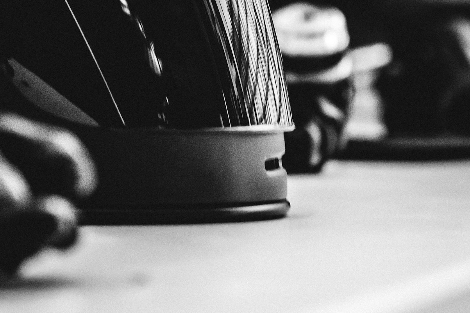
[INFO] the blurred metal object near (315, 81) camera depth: 95.8cm
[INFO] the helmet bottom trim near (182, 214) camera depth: 73.4cm
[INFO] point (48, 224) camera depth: 57.8cm
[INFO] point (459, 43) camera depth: 112.8cm
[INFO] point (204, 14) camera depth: 74.3cm
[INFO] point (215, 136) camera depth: 73.5cm
